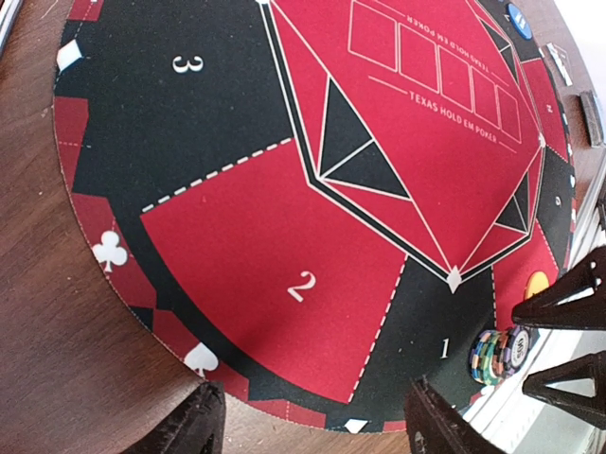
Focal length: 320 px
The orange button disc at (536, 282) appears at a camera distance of 24 cm.
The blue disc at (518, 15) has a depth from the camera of 26 cm.
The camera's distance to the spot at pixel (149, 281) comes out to 12 cm.
